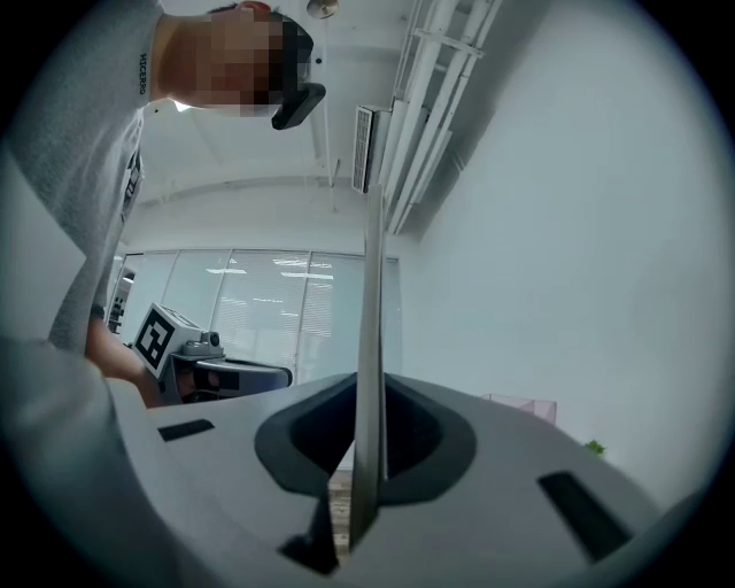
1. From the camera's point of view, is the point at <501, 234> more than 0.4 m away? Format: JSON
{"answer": true}
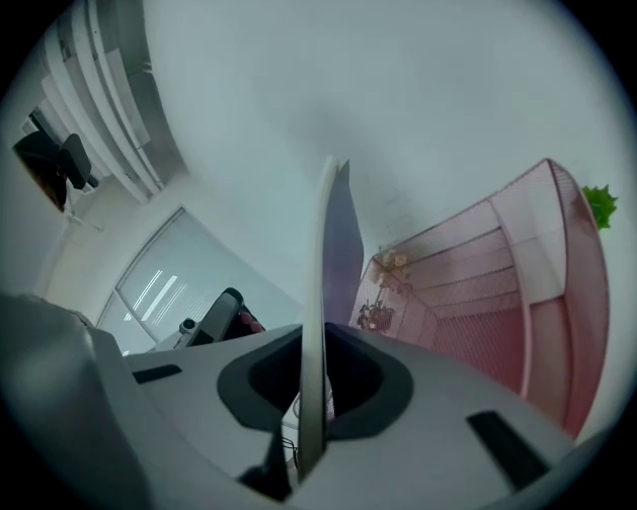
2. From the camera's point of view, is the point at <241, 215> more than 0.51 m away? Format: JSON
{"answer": true}
